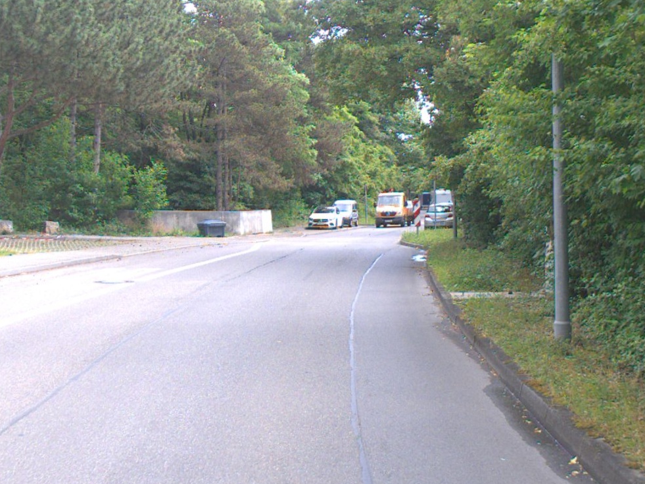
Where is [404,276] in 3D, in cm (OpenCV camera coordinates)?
(173, 68, 2250)

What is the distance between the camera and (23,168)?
48.4 meters

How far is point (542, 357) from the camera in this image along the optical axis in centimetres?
905

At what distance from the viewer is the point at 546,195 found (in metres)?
13.1

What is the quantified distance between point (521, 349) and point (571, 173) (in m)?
1.67

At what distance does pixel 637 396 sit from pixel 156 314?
324 inches

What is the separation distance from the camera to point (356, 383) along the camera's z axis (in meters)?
9.05

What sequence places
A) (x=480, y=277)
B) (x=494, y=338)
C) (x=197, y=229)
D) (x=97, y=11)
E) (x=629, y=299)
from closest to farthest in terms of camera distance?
(x=629, y=299)
(x=494, y=338)
(x=480, y=277)
(x=97, y=11)
(x=197, y=229)

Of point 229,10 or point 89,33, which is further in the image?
point 229,10

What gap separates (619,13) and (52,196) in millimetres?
38135

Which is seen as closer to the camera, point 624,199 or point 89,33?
point 624,199

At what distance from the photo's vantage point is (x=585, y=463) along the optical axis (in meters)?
6.43

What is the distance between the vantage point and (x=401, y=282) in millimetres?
20542

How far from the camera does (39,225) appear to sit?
4103 centimetres

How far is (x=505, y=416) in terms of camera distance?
7751 millimetres

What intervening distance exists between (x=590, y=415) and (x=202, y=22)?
158ft

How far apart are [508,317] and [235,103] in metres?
44.4

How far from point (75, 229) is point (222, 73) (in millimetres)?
15022

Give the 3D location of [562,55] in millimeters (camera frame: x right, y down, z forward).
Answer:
(1955, -1454, 8703)

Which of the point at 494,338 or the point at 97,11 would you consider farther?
the point at 97,11

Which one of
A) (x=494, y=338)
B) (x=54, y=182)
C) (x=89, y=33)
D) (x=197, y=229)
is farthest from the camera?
(x=197, y=229)

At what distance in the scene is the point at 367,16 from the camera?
23834mm

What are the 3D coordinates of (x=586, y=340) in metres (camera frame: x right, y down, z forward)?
(2.48, 0.88, 10.15)
